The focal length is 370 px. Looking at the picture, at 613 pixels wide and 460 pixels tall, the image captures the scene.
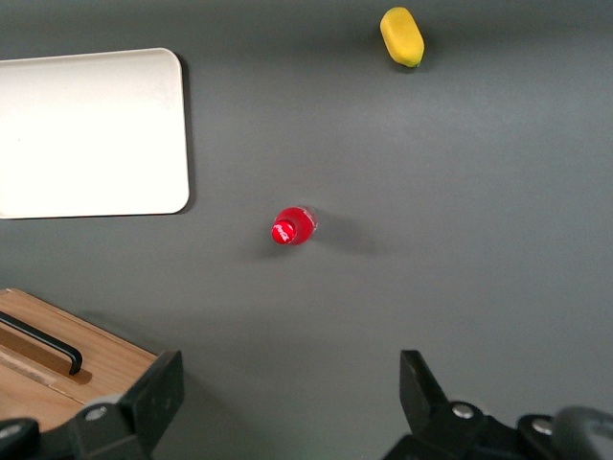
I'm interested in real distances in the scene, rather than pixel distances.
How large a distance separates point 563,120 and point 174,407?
25.78 inches

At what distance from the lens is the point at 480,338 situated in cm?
60.5

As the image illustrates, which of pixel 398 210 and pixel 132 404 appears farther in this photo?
pixel 398 210

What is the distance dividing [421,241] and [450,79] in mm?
258

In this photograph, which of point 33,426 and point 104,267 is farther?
point 104,267

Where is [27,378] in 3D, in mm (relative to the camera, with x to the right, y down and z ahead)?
(-386, 201, 497)

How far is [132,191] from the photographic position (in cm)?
63.0

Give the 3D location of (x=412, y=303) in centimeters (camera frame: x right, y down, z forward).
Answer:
(16.7, 12.0, 60.9)

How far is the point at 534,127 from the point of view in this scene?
1.854ft

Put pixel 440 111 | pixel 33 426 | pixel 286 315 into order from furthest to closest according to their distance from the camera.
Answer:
pixel 286 315 > pixel 440 111 > pixel 33 426

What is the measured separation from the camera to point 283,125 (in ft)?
1.96

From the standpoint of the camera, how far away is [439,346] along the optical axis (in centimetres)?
61.2

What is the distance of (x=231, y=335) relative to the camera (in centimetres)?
64.3

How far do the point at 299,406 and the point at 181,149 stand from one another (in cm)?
48.8

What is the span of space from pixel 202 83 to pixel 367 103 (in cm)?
27.1

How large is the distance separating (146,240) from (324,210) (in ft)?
1.03

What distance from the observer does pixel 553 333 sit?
23.38 inches

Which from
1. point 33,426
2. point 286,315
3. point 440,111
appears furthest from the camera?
point 286,315

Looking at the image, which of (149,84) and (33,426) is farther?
(149,84)

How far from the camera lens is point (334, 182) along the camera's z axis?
1.971 feet

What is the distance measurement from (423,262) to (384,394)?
23.8 centimetres

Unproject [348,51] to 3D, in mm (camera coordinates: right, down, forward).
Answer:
(58, -282, 578)

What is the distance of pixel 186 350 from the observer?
65.3 centimetres
